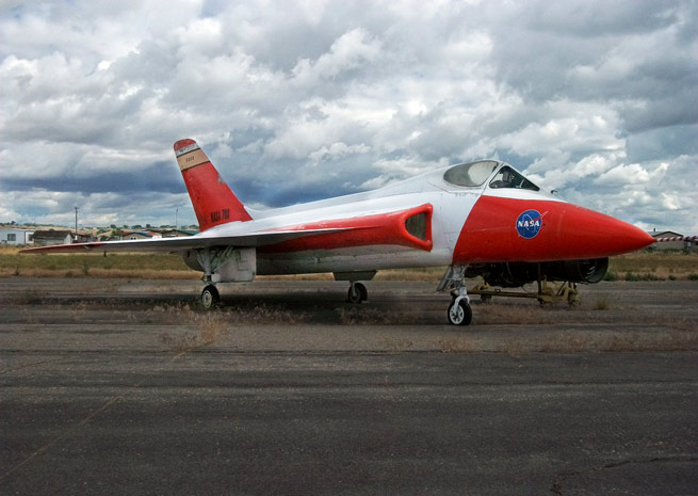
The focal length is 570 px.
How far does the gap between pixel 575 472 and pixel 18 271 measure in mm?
34460

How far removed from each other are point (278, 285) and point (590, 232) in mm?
17309

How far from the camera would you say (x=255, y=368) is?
21.3ft

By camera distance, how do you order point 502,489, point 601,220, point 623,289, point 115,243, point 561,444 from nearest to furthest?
point 502,489 → point 561,444 → point 601,220 → point 115,243 → point 623,289

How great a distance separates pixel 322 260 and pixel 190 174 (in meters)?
6.30

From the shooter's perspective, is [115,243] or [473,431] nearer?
[473,431]

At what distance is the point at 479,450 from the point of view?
3887 mm

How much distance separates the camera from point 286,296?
1880 centimetres

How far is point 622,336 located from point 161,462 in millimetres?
7905

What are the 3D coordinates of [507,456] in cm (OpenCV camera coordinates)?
(106, 138, 379)

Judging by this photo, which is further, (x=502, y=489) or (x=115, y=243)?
(x=115, y=243)

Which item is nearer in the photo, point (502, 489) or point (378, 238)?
point (502, 489)

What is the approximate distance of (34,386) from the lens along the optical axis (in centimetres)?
555

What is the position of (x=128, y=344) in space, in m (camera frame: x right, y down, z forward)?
(-3.17, 1.38, 8.19)

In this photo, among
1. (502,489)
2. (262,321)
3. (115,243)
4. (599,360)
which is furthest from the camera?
(115,243)

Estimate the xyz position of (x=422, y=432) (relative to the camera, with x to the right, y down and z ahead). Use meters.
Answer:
(0.55, 1.38, 4.25)

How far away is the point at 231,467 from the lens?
11.7 ft

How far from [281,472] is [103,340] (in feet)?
19.4

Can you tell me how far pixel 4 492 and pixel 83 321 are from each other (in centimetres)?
847

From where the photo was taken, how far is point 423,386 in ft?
18.6

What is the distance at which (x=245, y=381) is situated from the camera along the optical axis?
5855 mm

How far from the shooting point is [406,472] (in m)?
3.52

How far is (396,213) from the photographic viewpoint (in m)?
11.6
